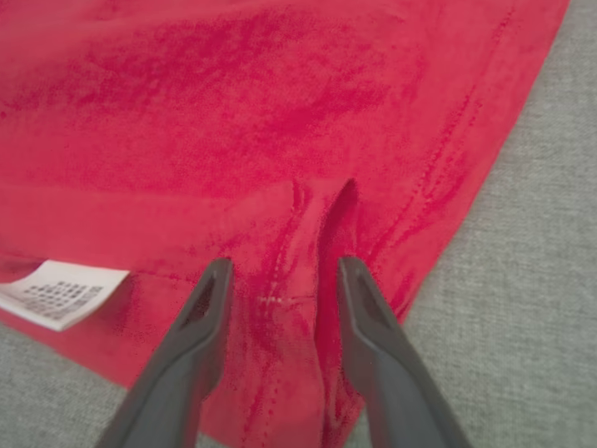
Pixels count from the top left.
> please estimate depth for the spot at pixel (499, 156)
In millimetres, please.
131 mm.
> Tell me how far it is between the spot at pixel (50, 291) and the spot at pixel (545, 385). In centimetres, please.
13.7 cm.
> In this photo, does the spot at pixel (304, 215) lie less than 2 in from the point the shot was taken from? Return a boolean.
False
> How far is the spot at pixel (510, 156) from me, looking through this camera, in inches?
5.1 in.
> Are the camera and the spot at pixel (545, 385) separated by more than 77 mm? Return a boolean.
True
